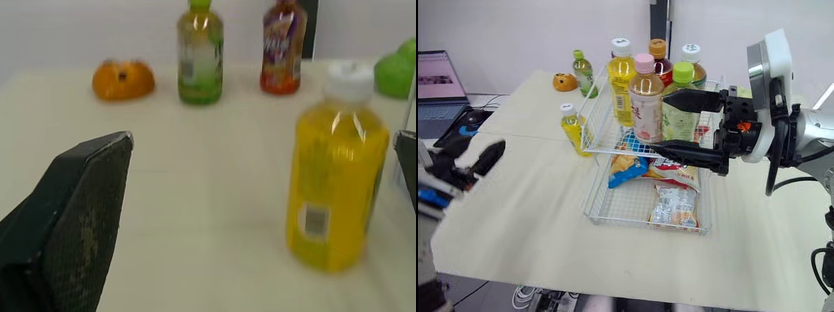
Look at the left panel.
The distance from the camera to the small yellow bottle at <335, 169> is 237 mm.
The real-world width of the small yellow bottle at <335, 169> is close to 58 mm.
